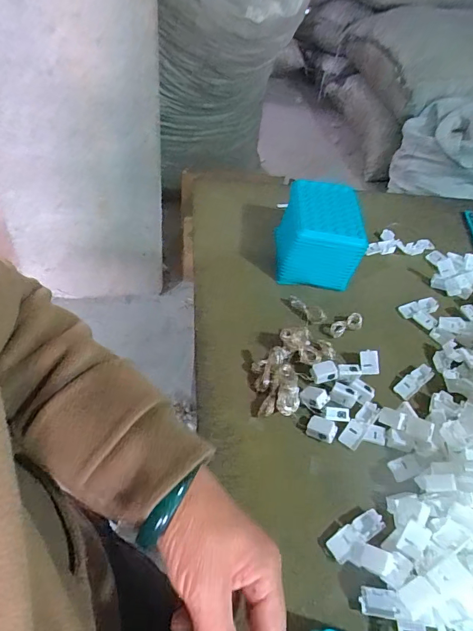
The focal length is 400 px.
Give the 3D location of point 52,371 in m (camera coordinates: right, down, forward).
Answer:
(-0.128, 0.039, 0.279)

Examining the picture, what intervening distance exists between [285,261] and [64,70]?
2.320 feet

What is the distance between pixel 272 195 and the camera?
2.148 feet

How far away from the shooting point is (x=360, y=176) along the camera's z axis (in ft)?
6.88

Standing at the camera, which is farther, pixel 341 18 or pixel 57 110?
pixel 341 18

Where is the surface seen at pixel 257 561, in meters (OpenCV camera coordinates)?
(0.013, 0.149, 0.244)

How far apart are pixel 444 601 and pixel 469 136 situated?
1745 mm

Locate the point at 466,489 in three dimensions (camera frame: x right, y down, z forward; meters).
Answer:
(0.191, 0.145, 0.335)

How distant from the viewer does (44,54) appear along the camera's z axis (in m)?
0.78

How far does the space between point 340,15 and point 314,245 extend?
6.927ft

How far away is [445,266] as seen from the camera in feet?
1.84

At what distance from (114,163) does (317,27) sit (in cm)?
172.1

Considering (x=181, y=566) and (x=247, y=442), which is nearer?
(x=181, y=566)

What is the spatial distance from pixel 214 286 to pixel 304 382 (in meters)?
0.18

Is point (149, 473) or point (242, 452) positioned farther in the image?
point (242, 452)

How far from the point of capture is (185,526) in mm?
236

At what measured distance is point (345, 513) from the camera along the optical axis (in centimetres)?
35.9

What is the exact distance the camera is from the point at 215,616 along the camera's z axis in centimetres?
22.3

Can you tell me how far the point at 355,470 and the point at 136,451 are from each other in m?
0.23

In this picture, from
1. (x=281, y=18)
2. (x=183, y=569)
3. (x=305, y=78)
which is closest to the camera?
(x=183, y=569)

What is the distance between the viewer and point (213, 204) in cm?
61.7

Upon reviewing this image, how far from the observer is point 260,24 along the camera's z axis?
104.3 cm

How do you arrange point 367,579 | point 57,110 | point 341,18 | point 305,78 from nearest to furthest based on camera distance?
point 367,579 → point 57,110 → point 341,18 → point 305,78
